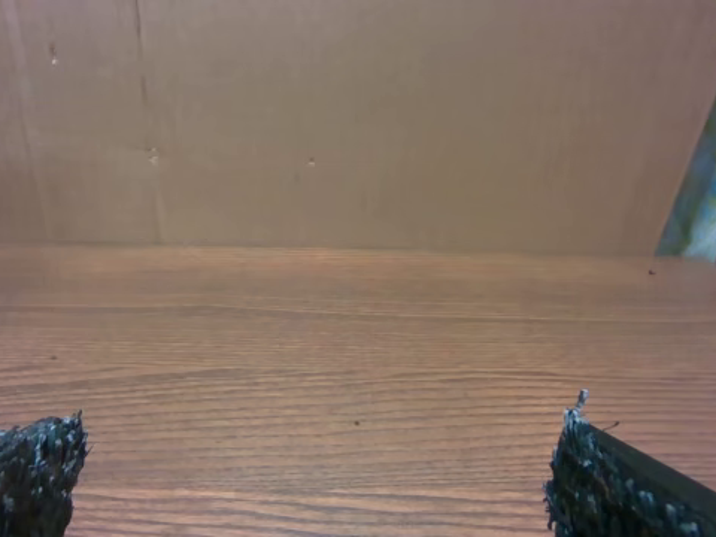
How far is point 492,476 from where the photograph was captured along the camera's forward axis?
0.317 metres

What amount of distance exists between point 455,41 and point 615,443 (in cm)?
53.9

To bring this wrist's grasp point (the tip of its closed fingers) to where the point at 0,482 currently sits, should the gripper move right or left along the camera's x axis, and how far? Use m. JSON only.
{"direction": "left", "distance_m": 0.046}

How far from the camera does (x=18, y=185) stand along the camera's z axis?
1.854 feet

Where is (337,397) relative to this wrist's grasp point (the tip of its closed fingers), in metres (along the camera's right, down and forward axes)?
(-0.009, 0.065, 0.280)

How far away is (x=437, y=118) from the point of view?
575 millimetres

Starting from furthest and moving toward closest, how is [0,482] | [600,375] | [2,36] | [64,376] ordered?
[2,36], [600,375], [64,376], [0,482]

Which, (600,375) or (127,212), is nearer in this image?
(600,375)

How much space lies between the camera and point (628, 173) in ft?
2.045

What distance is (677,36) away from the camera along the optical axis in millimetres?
558

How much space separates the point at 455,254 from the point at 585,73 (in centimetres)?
25.4

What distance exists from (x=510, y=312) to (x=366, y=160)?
242mm

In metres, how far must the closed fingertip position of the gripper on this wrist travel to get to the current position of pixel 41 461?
0.049

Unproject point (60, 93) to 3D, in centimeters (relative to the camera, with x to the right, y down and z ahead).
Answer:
(-34.1, -20.1, 52.6)

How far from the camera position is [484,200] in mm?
624

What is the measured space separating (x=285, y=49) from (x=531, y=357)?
40.7 cm

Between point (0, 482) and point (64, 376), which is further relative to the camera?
point (64, 376)

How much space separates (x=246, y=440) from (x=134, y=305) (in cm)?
22.5

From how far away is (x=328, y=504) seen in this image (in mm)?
288

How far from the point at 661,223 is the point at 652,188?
0.172ft

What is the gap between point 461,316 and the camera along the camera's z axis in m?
0.497

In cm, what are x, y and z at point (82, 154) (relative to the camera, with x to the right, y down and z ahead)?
(-33.1, -13.8, 55.7)

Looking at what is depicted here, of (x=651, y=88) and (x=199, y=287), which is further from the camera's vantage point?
(x=651, y=88)

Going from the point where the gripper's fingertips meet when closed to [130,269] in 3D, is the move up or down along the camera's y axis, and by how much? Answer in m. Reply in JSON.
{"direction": "up", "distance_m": 0.034}

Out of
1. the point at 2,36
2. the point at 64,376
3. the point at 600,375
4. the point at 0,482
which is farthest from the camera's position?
the point at 2,36

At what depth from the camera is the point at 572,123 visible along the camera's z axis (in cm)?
59.0

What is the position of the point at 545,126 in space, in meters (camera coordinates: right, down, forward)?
(0.221, -0.169, 0.589)
